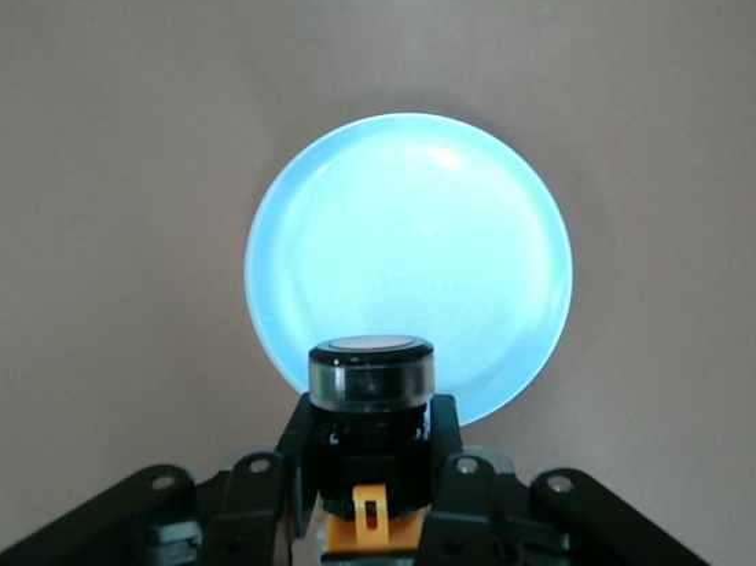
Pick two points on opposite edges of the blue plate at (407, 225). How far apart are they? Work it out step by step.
Actual span ~ 18.7 cm
Edges: (250, 229), (571, 293)
Span in the image = sqrt((571 - 250)**2 + (293 - 229)**2) = 327 px
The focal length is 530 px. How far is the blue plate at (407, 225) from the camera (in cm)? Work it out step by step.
Distance from the camera = focal length * actual span / span in the image = 530 * 18.7 / 327 = 30.3 cm
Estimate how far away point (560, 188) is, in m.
0.313
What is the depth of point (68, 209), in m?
0.327
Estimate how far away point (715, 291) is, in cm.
31.5
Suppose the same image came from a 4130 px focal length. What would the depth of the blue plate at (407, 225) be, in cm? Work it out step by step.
Distance from the camera = focal length * actual span / span in the image = 4130 * 18.7 / 327 = 236.2 cm
